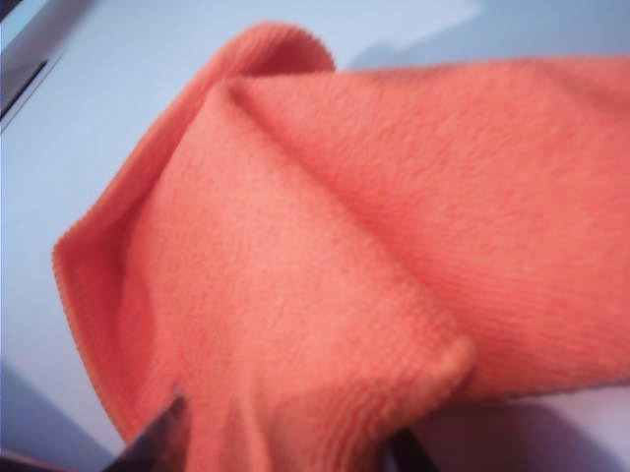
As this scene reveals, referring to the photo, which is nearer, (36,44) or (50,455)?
(50,455)

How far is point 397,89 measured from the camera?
0.13m

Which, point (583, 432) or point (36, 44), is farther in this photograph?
point (36, 44)

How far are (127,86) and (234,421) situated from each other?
10.87 inches

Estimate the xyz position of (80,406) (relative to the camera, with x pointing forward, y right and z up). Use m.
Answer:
(0.163, -0.088, -0.062)

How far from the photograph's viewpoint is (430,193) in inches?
4.62

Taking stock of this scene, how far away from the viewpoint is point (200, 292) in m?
0.13

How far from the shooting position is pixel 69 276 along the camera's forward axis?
144 mm

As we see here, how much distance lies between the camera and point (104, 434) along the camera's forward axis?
0.15 m

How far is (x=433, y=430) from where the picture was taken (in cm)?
11.4

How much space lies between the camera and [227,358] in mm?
123

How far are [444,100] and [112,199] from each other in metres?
0.11

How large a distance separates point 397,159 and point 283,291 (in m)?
0.05

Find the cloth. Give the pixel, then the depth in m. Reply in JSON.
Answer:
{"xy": [346, 246], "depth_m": 0.097}

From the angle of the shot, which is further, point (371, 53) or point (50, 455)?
point (371, 53)

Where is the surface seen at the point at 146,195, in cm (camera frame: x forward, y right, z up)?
(15.1, -6.0, 1.4)

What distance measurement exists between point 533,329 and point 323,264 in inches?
1.86

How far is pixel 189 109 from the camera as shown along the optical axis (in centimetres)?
14.3
